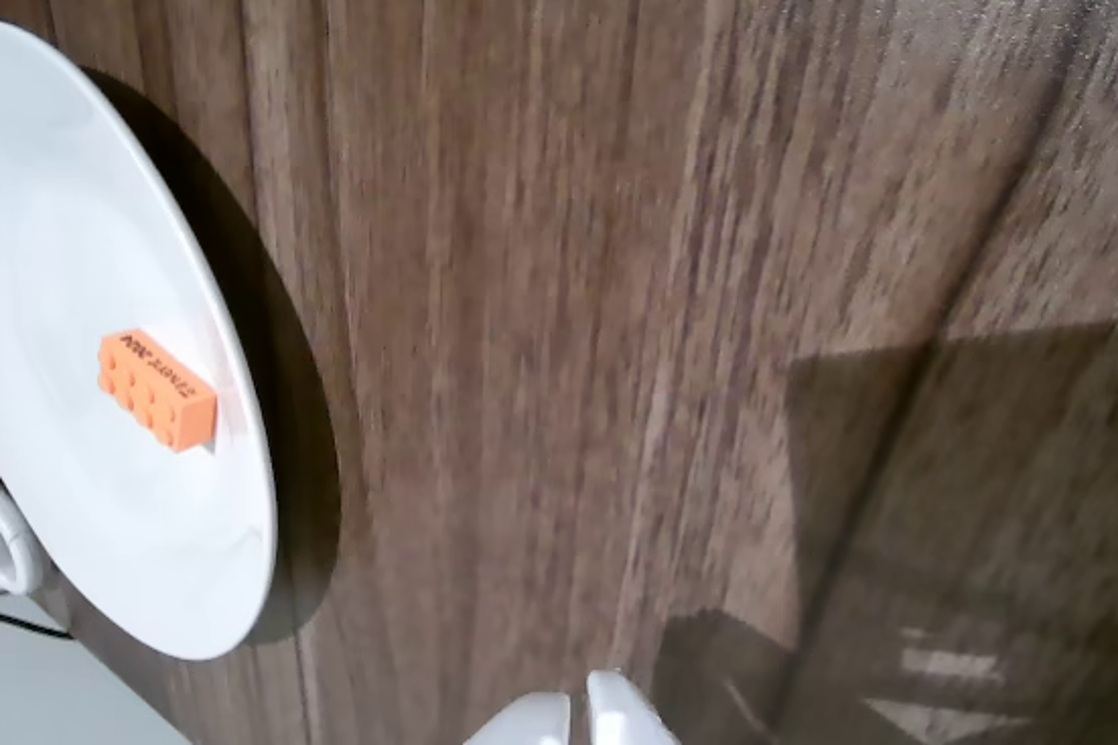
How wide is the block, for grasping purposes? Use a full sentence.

The estimated width of the block is 20 mm.

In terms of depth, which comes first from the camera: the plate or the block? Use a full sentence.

Of the plate and the block, nearest the camera position is the block.

